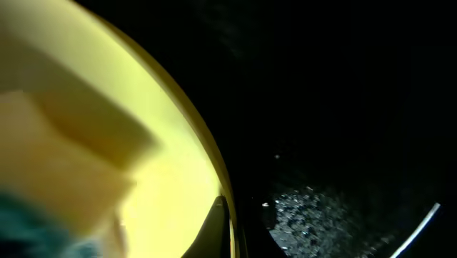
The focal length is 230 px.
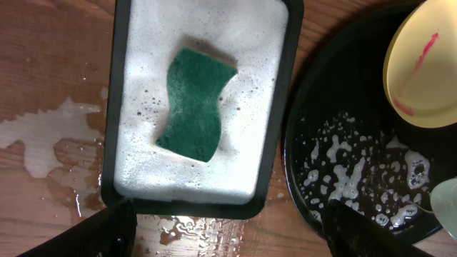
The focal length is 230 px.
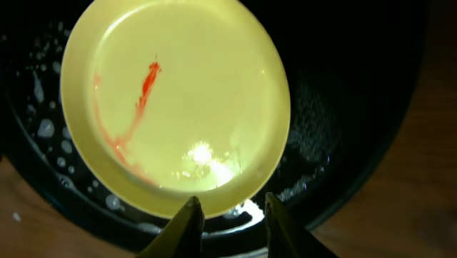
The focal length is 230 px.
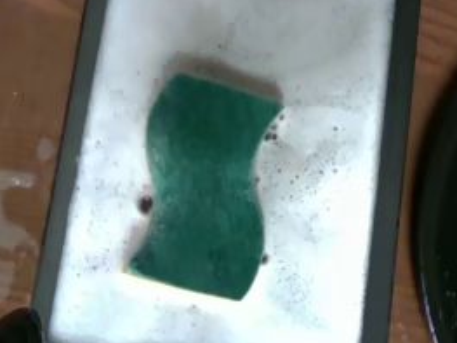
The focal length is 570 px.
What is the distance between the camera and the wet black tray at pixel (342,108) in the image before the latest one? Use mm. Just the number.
164
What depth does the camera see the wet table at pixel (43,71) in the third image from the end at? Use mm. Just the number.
250
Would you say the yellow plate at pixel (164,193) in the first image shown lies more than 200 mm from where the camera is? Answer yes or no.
no
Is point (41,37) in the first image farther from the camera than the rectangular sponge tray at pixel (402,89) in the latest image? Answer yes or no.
no
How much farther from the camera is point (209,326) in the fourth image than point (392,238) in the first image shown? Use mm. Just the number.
238
